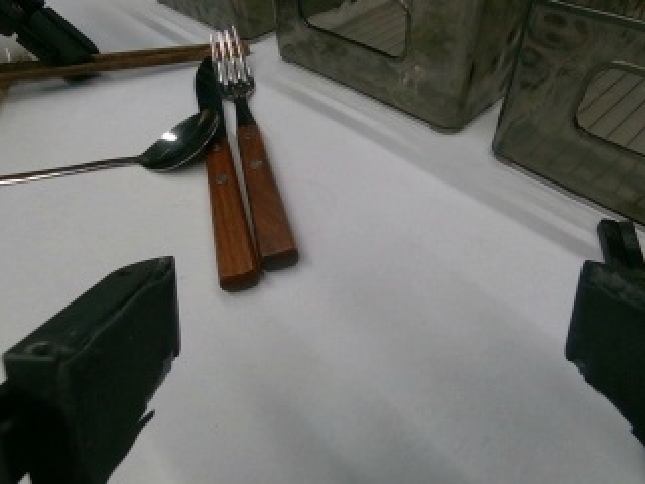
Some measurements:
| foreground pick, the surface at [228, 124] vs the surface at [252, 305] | The surface at [252, 305]. |
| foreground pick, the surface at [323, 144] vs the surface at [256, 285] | The surface at [256, 285]. |
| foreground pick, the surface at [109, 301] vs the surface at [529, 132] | The surface at [109, 301]. |
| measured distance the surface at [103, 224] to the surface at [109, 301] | 16.2 centimeters. |
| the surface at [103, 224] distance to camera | 21.2 centimeters. |
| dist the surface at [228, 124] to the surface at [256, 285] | 12.0 centimeters. |
